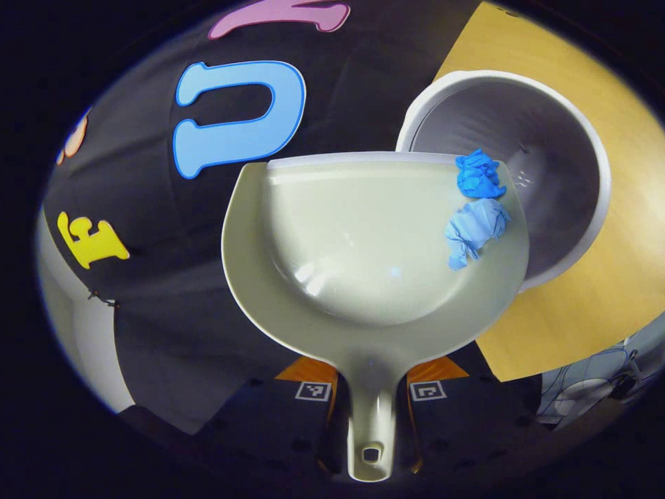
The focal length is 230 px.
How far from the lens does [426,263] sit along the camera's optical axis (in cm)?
13.8

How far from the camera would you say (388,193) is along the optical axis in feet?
0.47

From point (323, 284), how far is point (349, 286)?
0.02m

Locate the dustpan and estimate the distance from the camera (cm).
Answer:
[369, 242], 14.6 cm

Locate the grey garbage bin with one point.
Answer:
(549, 159)

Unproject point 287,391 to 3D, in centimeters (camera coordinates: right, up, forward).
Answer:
(-2.3, -6.9, 7.7)

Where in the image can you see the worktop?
(632, 229)

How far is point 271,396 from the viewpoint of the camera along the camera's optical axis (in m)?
0.07

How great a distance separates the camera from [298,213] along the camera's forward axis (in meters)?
0.16

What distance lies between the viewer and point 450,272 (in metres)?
0.13

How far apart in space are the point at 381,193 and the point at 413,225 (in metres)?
0.03

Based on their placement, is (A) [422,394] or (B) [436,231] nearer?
(A) [422,394]

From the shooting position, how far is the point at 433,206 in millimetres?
136

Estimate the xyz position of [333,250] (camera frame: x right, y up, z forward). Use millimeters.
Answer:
(1, -1, 153)

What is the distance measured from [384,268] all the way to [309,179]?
90 millimetres

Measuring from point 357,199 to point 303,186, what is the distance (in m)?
0.04

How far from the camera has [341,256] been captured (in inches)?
5.98

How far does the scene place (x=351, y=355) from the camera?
0.12m

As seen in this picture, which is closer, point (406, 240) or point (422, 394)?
point (422, 394)
